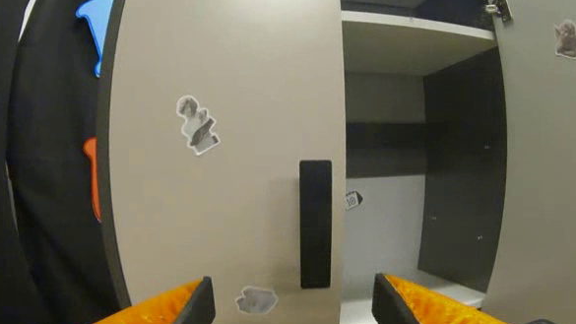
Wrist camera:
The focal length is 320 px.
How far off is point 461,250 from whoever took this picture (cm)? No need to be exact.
It's 46 centimetres away.
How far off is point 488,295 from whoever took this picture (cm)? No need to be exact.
It's 35 centimetres away.
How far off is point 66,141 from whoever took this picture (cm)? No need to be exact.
It's 68 centimetres away.
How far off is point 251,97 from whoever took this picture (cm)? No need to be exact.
It's 30 centimetres away.
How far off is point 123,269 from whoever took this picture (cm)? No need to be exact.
It's 30 centimetres away.
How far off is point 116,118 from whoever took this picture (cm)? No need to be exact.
It's 29 centimetres away.
